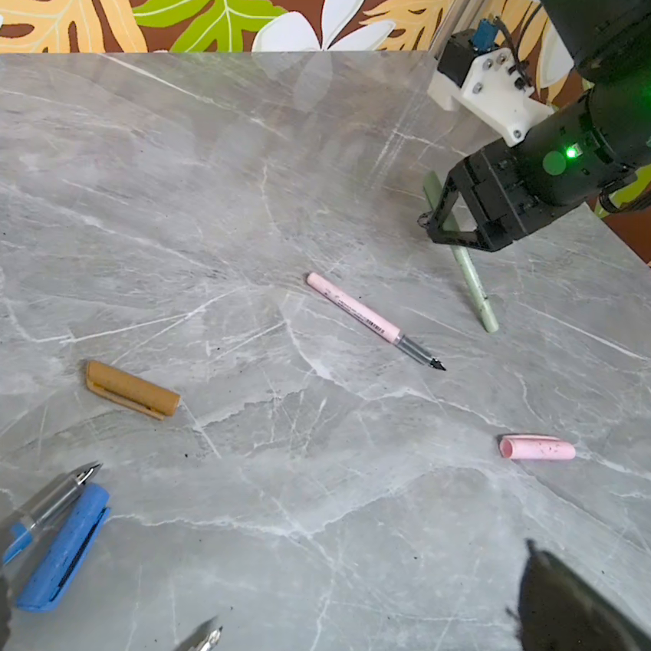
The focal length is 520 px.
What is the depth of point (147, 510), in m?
0.277
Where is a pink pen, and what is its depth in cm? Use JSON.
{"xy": [319, 284], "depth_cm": 40.6}
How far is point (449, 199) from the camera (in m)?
0.408
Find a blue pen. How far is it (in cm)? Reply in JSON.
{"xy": [53, 501], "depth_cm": 25.8}
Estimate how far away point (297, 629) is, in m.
0.265
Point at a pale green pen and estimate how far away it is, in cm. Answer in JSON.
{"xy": [472, 284], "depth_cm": 45.6}
